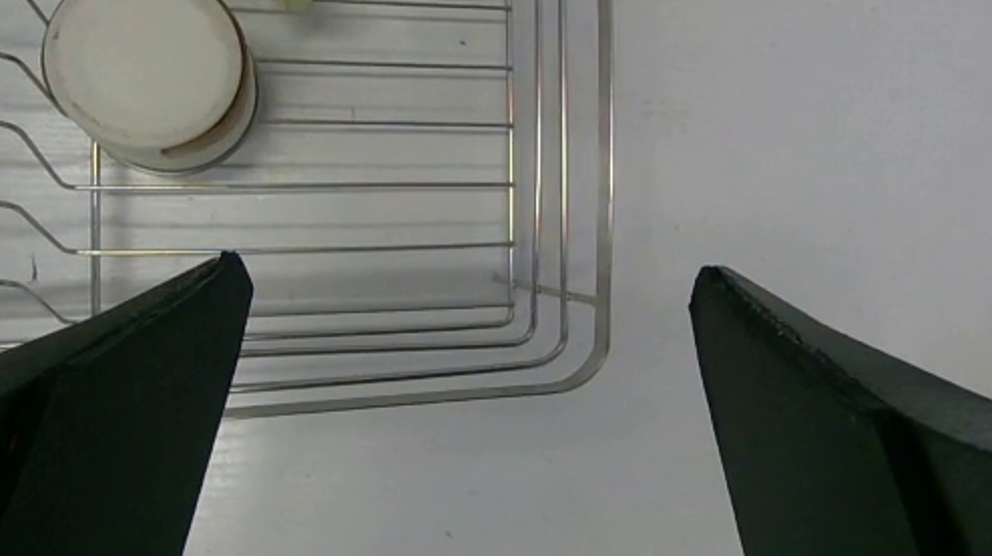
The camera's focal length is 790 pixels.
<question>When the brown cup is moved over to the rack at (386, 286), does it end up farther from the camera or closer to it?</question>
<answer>Farther.</answer>
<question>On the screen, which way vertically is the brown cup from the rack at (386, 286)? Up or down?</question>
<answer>Up.</answer>
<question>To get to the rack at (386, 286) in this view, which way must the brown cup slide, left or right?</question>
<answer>Right.</answer>
